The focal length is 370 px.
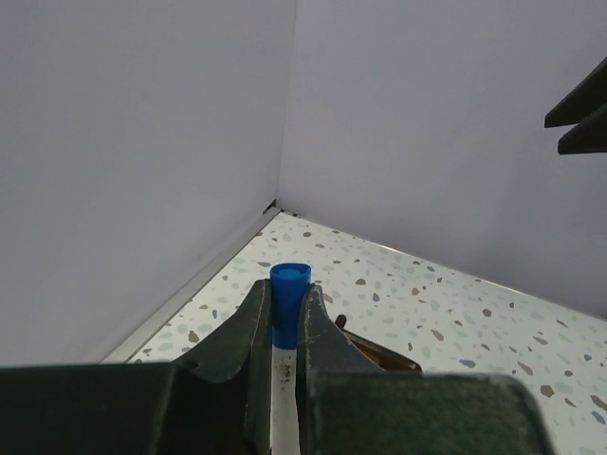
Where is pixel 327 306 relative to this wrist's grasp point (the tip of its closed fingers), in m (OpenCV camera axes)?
(0.035, 0.087, 0.392)

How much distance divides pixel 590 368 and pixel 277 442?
1.845 ft

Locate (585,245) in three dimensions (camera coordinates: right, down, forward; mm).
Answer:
(467, 26, 618)

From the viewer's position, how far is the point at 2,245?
282 mm

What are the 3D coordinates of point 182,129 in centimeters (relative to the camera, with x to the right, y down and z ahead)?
(-15.3, -12.2, 44.3)

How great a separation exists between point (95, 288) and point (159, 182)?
0.137 meters

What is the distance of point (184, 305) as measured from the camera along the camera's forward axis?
19.90 inches

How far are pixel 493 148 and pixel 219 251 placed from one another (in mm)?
490

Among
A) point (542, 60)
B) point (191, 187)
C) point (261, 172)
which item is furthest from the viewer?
point (261, 172)

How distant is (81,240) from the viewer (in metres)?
0.351

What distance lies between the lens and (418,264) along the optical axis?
666 mm

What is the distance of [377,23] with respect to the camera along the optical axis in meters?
0.589

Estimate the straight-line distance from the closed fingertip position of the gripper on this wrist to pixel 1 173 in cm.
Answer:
25.5

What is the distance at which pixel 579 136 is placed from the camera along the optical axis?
0.281m

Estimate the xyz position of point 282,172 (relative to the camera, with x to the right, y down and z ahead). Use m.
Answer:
(-0.058, -0.123, 0.778)

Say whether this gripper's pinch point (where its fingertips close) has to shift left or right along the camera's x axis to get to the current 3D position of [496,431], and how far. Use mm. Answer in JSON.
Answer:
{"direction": "right", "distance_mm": 24}

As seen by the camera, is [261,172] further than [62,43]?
Yes

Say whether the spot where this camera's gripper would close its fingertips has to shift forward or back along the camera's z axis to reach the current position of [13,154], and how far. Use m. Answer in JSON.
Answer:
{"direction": "forward", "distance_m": 0.122}

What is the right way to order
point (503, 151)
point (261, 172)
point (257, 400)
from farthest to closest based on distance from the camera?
point (261, 172), point (503, 151), point (257, 400)

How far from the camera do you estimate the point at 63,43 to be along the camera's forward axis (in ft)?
0.912

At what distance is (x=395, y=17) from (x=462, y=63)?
12.6cm

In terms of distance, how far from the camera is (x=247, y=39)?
51.1 cm

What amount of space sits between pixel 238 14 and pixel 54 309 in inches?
15.98

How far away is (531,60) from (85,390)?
66.6 cm

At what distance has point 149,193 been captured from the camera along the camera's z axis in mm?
425

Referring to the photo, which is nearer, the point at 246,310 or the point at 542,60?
the point at 246,310

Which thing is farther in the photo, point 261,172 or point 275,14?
point 261,172
